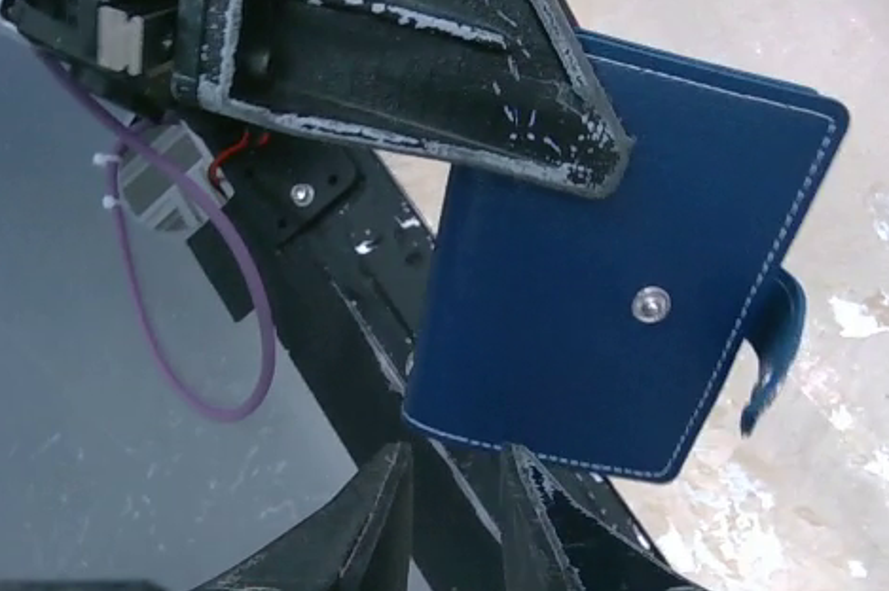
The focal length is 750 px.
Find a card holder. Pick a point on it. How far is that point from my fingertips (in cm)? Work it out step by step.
Where the fingertips would meet: pixel (453, 461), depth ≈ 14.9 cm
Card holder: pixel (586, 326), depth ≈ 17.5 cm
Forward = object depth - fingertip depth = 17.5 - 14.9 = 2.6 cm
Right of the fingertips ≈ 3.1 cm
Down from the fingertips ≈ -2.8 cm
Straight-line distance = √(forward² + right² + down²) = √(2.6² + 3.1² + (-2.8)²) = 4.9 cm
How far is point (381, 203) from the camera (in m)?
0.426
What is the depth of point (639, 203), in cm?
15.9
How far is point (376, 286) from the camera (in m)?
0.424
